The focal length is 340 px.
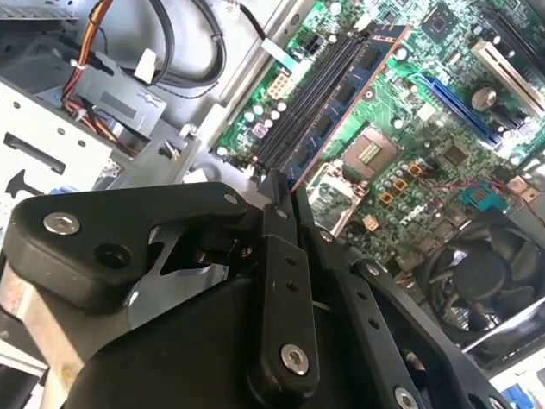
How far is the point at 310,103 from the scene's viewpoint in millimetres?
289

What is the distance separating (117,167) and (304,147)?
0.12 metres

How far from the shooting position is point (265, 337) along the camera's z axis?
6.3cm

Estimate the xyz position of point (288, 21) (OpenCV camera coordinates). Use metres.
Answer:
(0.013, -0.149, 0.274)

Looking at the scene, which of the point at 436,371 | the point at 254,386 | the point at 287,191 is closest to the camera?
the point at 254,386

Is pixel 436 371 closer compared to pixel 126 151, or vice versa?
pixel 436 371

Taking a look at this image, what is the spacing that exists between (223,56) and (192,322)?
0.26m

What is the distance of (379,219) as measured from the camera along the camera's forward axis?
0.35 metres

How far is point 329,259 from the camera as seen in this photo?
4.21 inches

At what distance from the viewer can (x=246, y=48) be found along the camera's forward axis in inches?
11.31

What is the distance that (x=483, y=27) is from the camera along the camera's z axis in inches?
10.51

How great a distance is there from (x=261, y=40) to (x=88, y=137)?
0.18 meters

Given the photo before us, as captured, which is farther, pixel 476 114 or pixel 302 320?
pixel 476 114

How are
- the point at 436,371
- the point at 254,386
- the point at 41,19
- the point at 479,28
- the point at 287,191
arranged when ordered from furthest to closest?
the point at 479,28
the point at 41,19
the point at 287,191
the point at 436,371
the point at 254,386

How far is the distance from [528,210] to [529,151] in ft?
0.21

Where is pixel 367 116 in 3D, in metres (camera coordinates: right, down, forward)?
(0.085, -0.078, 0.302)

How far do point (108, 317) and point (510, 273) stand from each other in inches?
10.89

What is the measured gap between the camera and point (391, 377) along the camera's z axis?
67mm

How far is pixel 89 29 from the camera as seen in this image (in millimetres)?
219

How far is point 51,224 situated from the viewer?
0.07 meters

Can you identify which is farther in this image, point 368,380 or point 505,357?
point 505,357

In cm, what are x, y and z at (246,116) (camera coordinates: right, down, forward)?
(-2.3, -7.7, 29.5)

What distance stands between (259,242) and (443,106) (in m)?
0.27
